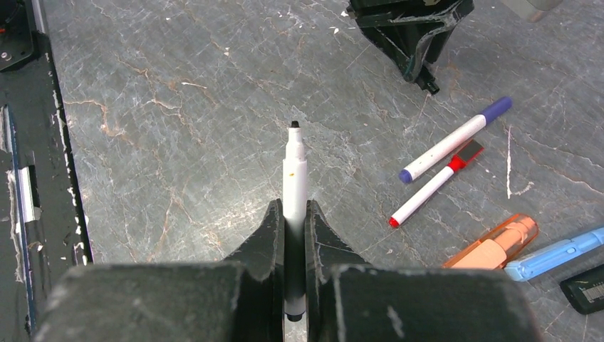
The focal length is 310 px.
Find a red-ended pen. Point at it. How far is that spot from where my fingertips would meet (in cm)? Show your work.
Where the fingertips would meet: pixel (297, 206), depth ≈ 15.0 cm
Red-ended pen: pixel (472, 147), depth ≈ 26.4 cm
Forward = object depth − fingertip depth = 26.4 − 15.0 = 11.4 cm
Right of the fingertips ≈ 15.0 cm
Down from the fingertips ≈ -3.8 cm
Distance = √(forward² + right² + down²) = √(11.4² + 15.0² + (-3.8)²) = 19.2 cm
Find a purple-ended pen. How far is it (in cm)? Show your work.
Pixel: (498, 108)
Opposite edges: (401, 180), (510, 98)
Apparent span = √((510 − 401)² + (180 − 98)²) = 136 px
Actual span ≈ 12.4 cm
Distance from the camera = focal length × actual span / apparent span = 310 × 12.4 / 136 = 28.3 cm
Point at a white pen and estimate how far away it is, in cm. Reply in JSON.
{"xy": [294, 162], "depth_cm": 11.2}
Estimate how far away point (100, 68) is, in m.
0.39
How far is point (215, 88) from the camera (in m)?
0.34
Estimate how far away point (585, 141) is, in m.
0.26
